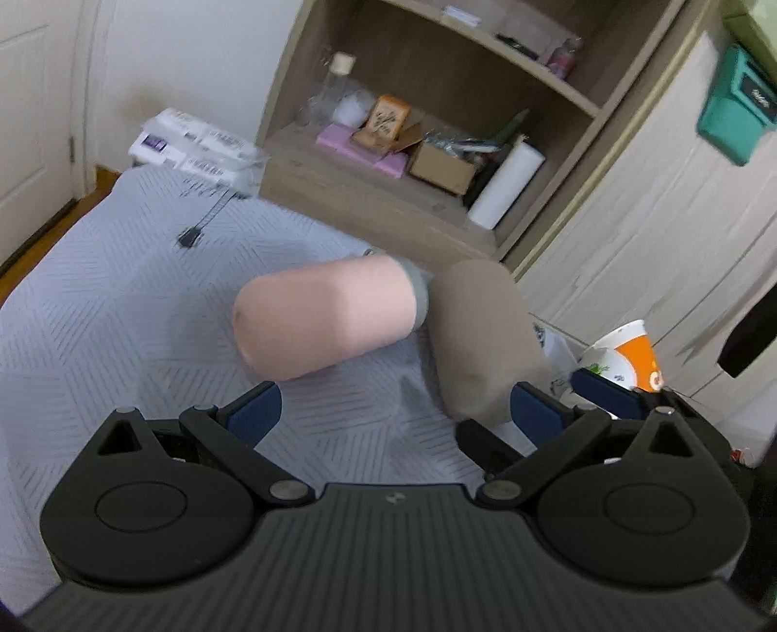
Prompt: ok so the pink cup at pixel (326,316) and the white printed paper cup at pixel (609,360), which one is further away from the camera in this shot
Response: the white printed paper cup

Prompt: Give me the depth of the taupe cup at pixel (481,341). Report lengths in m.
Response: ~0.221 m

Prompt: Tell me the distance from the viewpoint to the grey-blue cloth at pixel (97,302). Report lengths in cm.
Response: ~17.5 cm

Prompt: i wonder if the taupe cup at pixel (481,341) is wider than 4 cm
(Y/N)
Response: Y

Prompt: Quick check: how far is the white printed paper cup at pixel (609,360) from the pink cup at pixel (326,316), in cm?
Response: ~25.2 cm

